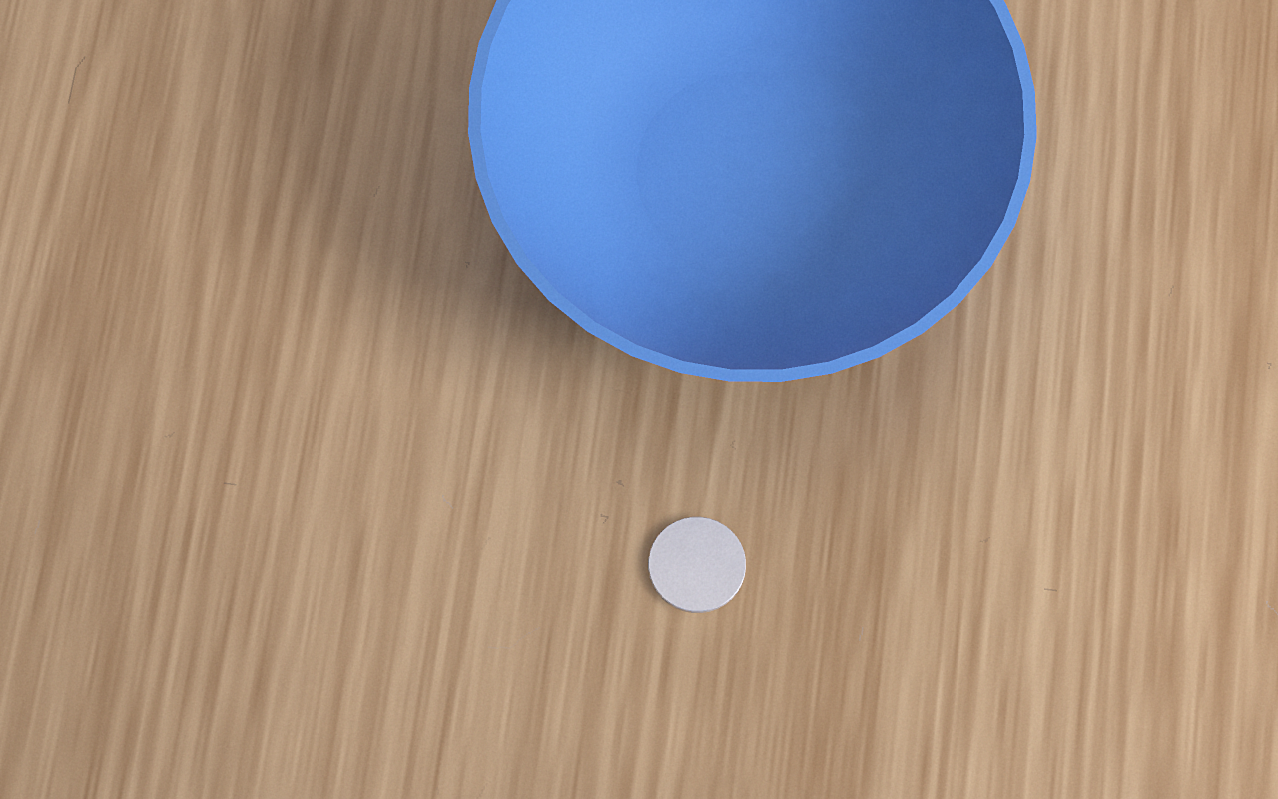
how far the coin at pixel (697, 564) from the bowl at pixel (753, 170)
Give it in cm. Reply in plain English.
I get 10.4 cm.
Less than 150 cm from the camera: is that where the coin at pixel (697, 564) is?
Yep.
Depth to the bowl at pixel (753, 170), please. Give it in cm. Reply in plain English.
That's 70.2 cm.
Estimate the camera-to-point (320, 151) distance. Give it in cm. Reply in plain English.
I'd say 70.7 cm.
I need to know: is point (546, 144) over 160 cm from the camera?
Nope.
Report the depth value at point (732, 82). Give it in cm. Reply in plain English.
Maybe 71.0 cm.
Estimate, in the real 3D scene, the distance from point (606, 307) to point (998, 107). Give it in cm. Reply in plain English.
approx 10.8 cm
